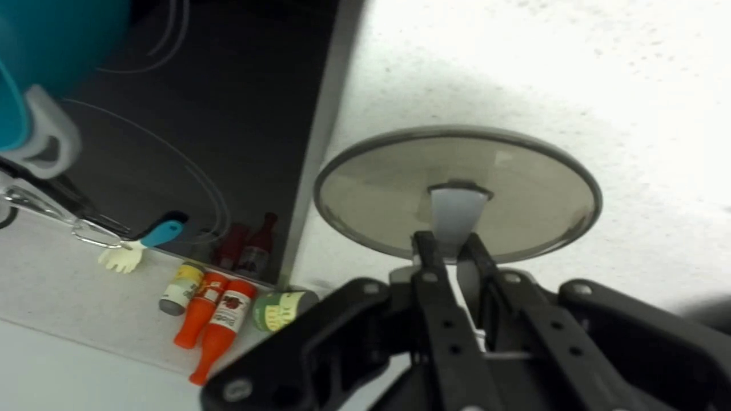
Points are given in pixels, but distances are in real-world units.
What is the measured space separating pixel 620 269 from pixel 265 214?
26.8 cm

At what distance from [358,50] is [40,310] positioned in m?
0.47

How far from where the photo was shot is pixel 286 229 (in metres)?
0.35

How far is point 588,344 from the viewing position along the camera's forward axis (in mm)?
91

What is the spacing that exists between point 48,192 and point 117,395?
0.22 metres

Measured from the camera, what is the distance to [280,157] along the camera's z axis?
27.7cm

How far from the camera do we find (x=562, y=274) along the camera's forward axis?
0.32 m

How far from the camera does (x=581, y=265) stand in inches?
11.87

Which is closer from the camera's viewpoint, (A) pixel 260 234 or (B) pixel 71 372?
(A) pixel 260 234

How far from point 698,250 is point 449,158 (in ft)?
0.69

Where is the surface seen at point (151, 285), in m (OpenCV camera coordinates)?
(-0.249, 0.091, 0.485)

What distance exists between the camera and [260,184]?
0.31m

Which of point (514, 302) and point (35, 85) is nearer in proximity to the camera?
point (514, 302)

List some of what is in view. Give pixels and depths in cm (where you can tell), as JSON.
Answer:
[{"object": "black cooktop", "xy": [245, 113], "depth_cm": 25.2}, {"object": "teal-handled utensil", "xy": [163, 233], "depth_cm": 39.2}, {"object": "white counter", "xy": [646, 142], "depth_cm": 20.6}, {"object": "round glass lid", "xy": [372, 189]}]

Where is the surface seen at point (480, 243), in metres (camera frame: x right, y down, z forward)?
(0.042, 0.013, 0.153)

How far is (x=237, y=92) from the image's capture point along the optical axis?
23.9 cm

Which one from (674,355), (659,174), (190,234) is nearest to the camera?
(674,355)

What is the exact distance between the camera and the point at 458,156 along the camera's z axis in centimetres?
15.3
